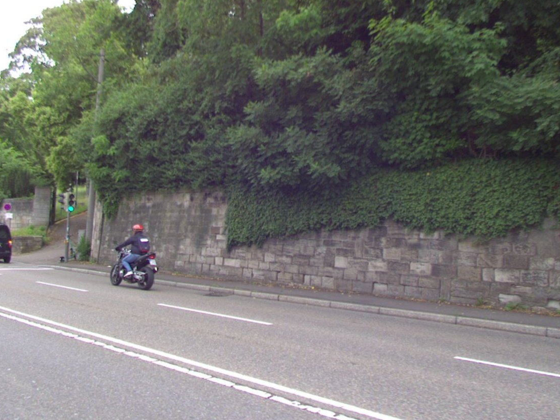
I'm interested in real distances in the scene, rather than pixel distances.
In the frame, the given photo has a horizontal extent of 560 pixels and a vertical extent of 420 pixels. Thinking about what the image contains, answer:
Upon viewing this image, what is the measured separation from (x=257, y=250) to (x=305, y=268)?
1.81 m

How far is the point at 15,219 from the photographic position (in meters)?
33.5

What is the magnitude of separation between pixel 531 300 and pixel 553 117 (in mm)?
3396

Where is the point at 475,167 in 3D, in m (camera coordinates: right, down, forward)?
(4.04, -0.86, 10.79)

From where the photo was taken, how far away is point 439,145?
11.1 metres

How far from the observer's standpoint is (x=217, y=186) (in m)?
16.2

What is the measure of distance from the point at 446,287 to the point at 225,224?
7.24 metres

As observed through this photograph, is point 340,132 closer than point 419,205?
No

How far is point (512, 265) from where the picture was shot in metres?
10.4

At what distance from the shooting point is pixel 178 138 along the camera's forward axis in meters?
16.3

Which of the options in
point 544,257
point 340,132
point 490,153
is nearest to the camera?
point 544,257

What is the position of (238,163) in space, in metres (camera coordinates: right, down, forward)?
(-1.26, -1.35, 15.14)

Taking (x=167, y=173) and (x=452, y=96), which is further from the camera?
(x=167, y=173)

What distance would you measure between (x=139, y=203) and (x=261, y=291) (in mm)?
8953

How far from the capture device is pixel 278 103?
1317 cm

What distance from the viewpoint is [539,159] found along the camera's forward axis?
399 inches

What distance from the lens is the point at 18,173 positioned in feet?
111

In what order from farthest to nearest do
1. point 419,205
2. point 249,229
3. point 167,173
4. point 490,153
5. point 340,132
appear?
point 167,173, point 249,229, point 340,132, point 419,205, point 490,153

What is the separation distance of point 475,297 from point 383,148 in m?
3.72

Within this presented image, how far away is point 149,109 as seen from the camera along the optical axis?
16625 mm

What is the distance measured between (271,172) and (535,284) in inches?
259

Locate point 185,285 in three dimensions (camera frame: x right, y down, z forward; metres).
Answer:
(-2.68, 2.07, 14.08)

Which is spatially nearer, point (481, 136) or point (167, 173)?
point (481, 136)
